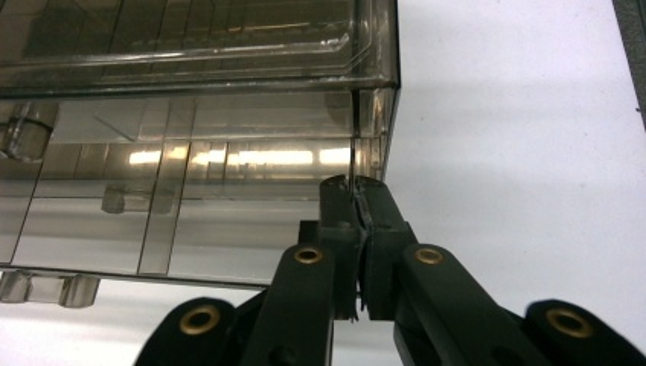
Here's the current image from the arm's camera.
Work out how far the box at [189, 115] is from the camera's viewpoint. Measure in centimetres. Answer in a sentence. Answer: The range from the camera to the box at [189, 115] is 7.4 cm.
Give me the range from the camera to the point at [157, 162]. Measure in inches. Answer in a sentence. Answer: The point at [157, 162] lies at roughly 7.0 in from the camera.
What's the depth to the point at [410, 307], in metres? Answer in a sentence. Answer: The camera is separated from the point at [410, 307] by 0.070 m.
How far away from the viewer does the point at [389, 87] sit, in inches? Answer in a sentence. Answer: Relative to the camera, the point at [389, 87] sits at a depth of 2.4 in.
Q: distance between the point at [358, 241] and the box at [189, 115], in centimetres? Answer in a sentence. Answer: The estimated distance from the box at [189, 115] to the point at [358, 241] is 4.8 cm.
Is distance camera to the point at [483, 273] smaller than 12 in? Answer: yep
